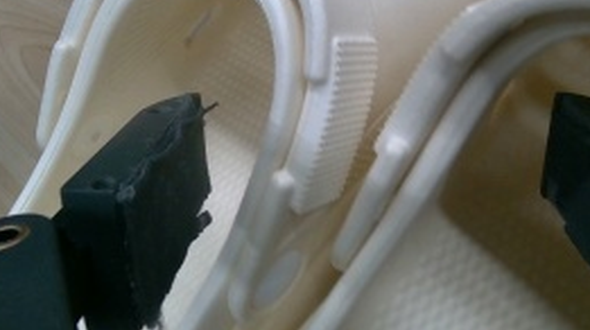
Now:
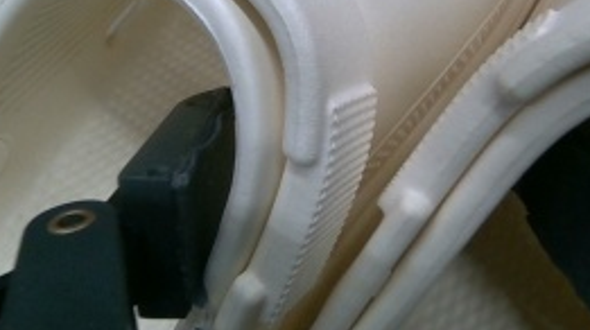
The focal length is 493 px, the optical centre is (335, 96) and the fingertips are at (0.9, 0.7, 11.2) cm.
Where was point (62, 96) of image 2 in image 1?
[153, 82]
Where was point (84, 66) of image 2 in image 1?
[170, 60]
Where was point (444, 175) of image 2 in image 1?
[416, 123]
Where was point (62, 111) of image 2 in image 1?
[152, 96]
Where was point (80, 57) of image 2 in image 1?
[167, 52]
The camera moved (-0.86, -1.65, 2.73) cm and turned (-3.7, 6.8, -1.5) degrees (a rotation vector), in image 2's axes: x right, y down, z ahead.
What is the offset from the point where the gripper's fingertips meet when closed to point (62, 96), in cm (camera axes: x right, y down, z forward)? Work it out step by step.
In image 1: (153, 82)
Lens distortion: small
Without the rotation = (153, 82) rotated by (3.7, -6.8, 1.5) degrees = (83, 43)
Disparity in y = 43 - 96 = -53 px
Pixels from centre = 43 - 96 = -53 px
Depth = (focal length × move down - pixels from centre × move ahead) / disparity = (493 × (-1.65) - (-53) × 2.73) / (-53) = (-813.45 - (-144.69)) / (-53) = -668.76 / (-53) = 12.6 cm
Right of the camera = (x - centre x) × depth / focal length = (62 - 335) × 12.6 / 493 = -7.0 cm
Down from the camera = (y - centre y) × depth / focal length = (96 - 96) × 12.6 / 493 = 0.0 cm
From the fingertips = (right, down, depth) - fingertips = (-7.0, 0.0, 12.6) - (0.9, 0.7, 11.2) = (-7.9, -0.7, 1.4) cm
Is that point where the fingertips would close? no
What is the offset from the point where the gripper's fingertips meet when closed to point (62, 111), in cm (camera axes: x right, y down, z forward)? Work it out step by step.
In image 1: (152, 96)
Lens distortion: small
Without the rotation = (152, 96) rotated by (3.7, -6.8, 1.5) degrees = (82, 57)
Disparity in y = 57 - 111 = -54 px
Pixels from centre = 57 - 96 = -39 px
Depth = (focal length × move down - pixels from centre × move ahead) / disparity = (493 × (-1.65) - (-39) × 2.73) / (-54) = (-813.45 - (-106.47)) / (-54) = -706.98 / (-54) = 13.1 cm
Right of the camera = (x - centre x) × depth / focal length = (62 - 335) × 13.1 / 493 = -7.3 cm
Down from the camera = (y - centre y) × depth / focal length = (111 - 96) × 13.1 / 493 = 0.4 cm
From the fingertips = (right, down, depth) - fingertips = (-7.3, 0.4, 13.1) - (0.9, 0.7, 11.2) = (-8.2, -0.3, 1.9) cm
Is that point where the fingertips would close? no
